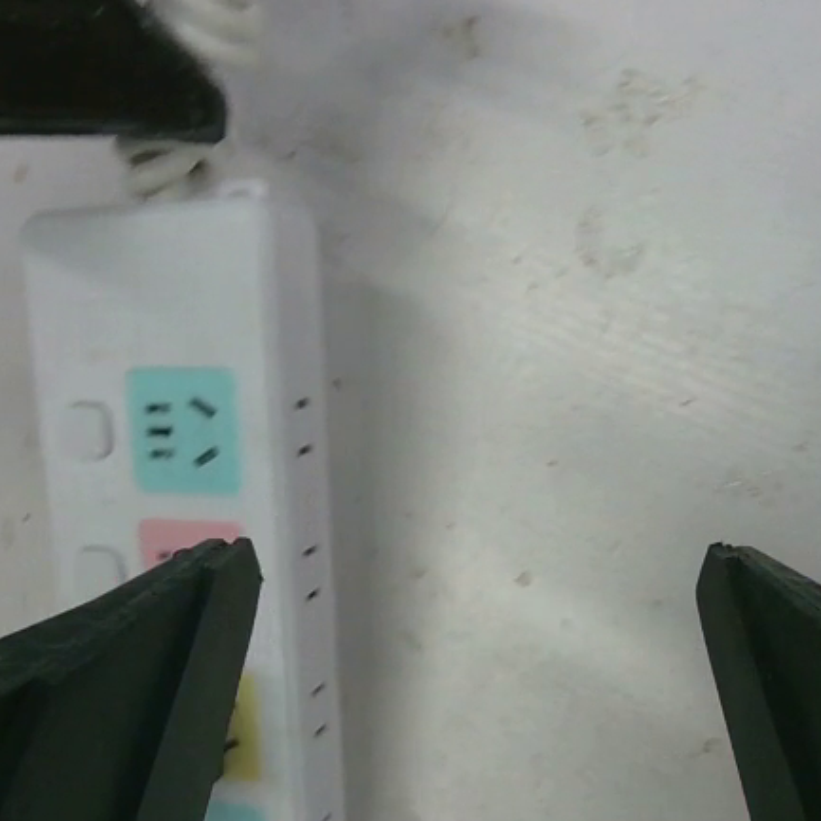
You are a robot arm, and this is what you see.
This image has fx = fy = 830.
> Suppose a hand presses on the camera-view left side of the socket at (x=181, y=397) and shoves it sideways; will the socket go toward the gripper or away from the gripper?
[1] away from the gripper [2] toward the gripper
2
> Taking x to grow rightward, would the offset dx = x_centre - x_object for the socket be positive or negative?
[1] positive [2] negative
1
